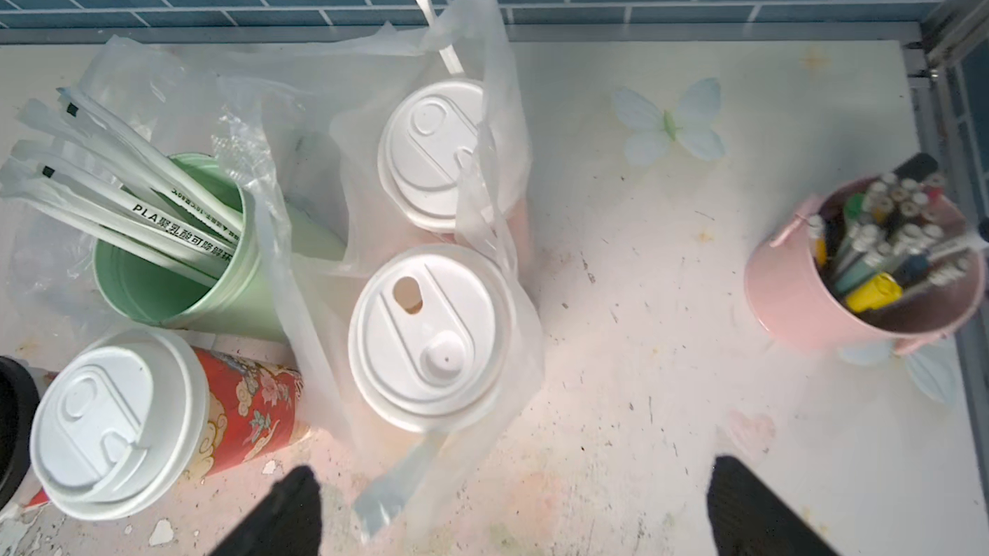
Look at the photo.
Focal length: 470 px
Report the depth value at the pink cup at pixel column 806, row 320. Measure in centimeters. Answer in a sentence.
Answer: It's about 33 cm away.
quick check: the mint-green cup at pixel column 143, row 291 left or right of the tool tip
Answer in a sentence.
Answer: Pretty sure it's left.
Which way is the pink cup at pixel column 806, row 320 from the fingertips, left or right, and how far? Measure in centimeters. Tell me briefly.
Answer: Probably 21 cm right.
By how much should the gripper move forward to bring its tips level with the mint-green cup at pixel column 143, row 291? Measure in centimeters. Answer in a sentence.
Answer: That'd be 20 cm.
